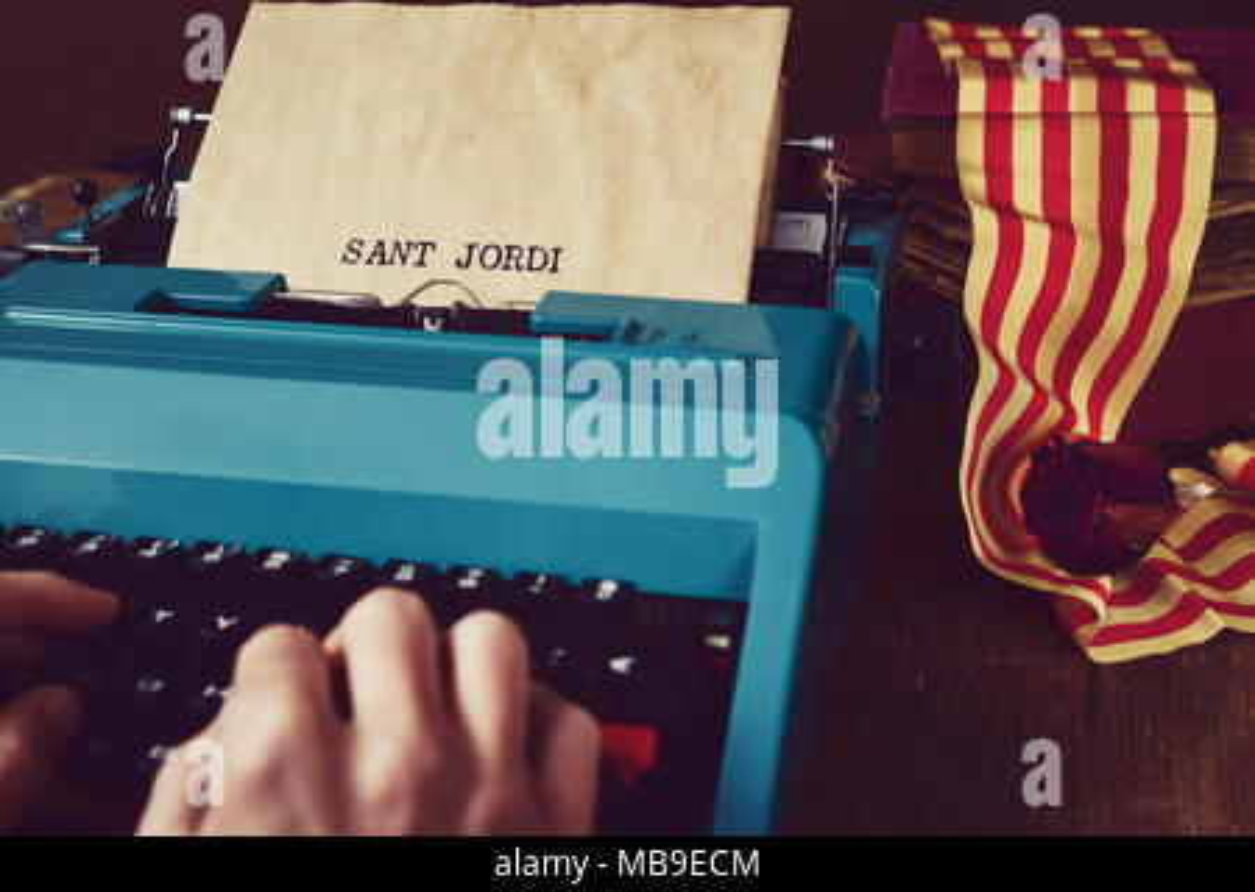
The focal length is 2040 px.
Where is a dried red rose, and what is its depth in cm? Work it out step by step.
Pixel: (1097, 503)
Edges: (1022, 503), (1175, 503)
Apparent size = 1175 - 1022 = 153 px
Actual size ≈ 4.8 cm
Distance = focal length * actual size / apparent size = 2040 * 4.8 / 153 = 64.0 cm
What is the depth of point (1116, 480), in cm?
63.5
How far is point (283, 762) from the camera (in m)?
0.413
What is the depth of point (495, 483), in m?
0.532
